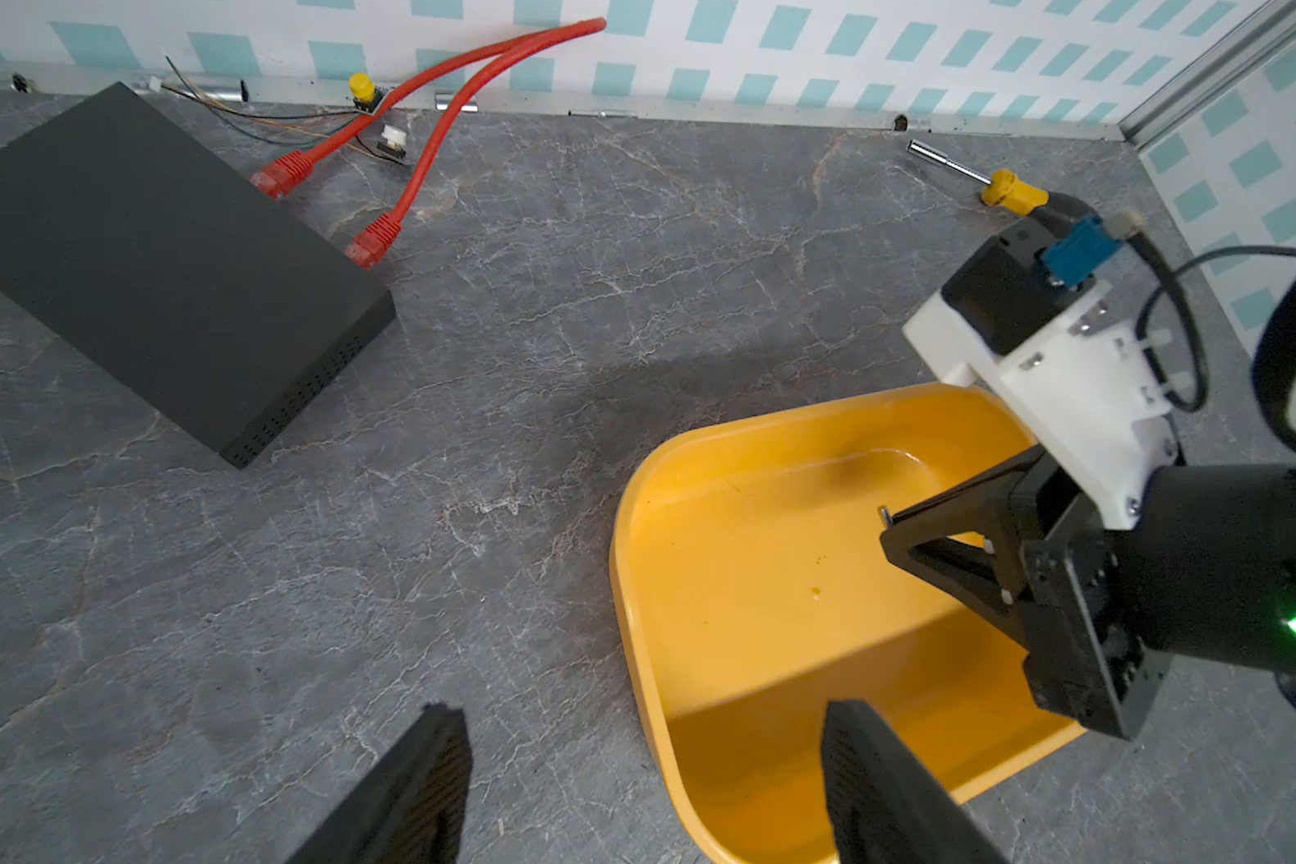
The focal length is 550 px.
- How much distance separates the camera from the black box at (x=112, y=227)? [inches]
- Somewhere near 9.4 inches.
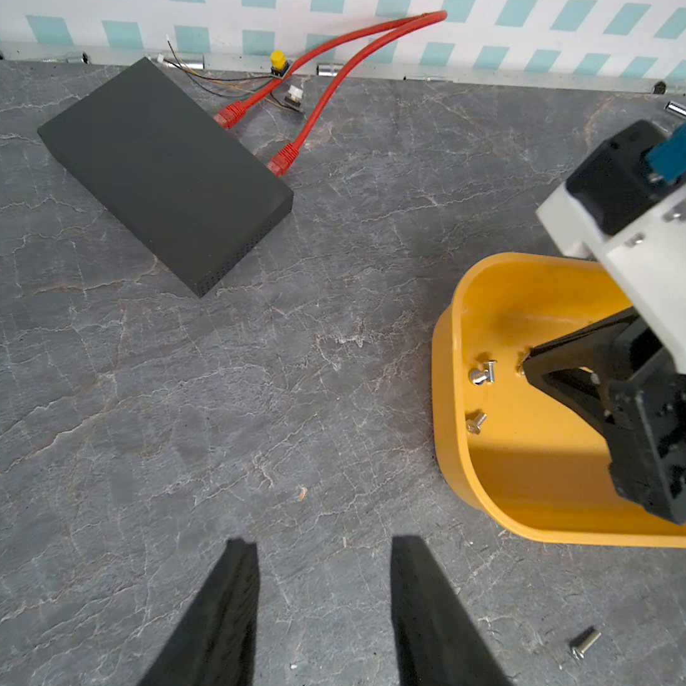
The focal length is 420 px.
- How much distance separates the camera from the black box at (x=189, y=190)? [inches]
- Somewhere near 11.8 inches.
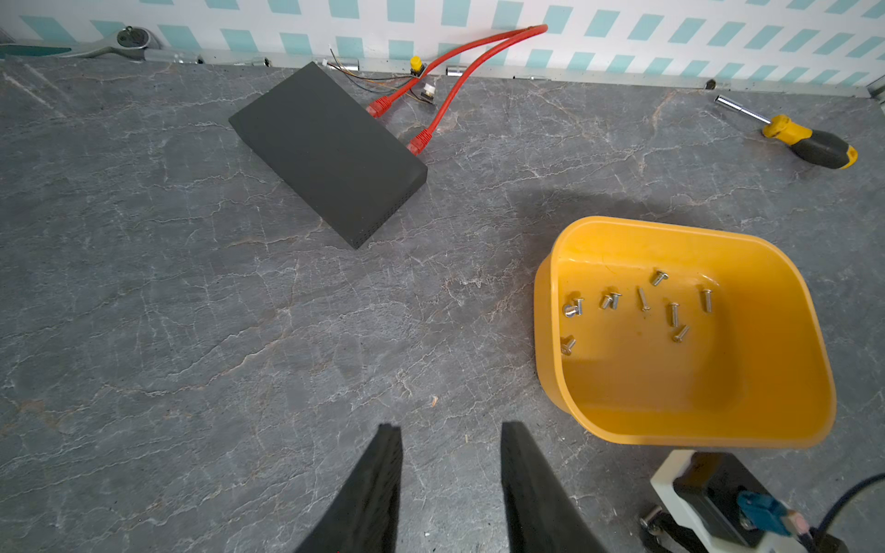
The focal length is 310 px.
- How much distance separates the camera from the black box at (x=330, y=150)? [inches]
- Somewhere near 11.2 inches.
